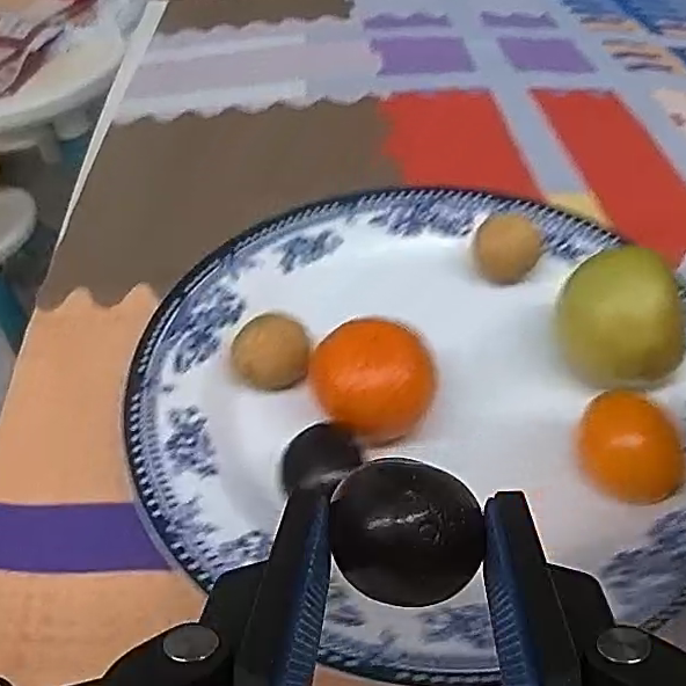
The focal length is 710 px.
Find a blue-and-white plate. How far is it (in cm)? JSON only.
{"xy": [204, 440], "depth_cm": 22.0}
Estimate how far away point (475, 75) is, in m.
0.44
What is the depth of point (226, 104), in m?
0.41
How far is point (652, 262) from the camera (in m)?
0.23
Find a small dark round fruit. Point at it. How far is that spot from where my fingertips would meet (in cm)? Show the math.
Where the fingertips would meet: at (404, 517), depth ≈ 13.1 cm
Small dark round fruit: at (403, 524), depth ≈ 11.1 cm
Ahead = object depth − fingertip depth = 11.1 − 13.1 = -2.0 cm
Right of the fingertips ≈ 0.0 cm
Down from the fingertips ≈ -0.4 cm
Distance = √(ahead² + right² + down²) = √((-2.0)² + 0.0² + (-0.4)²) = 2.0 cm
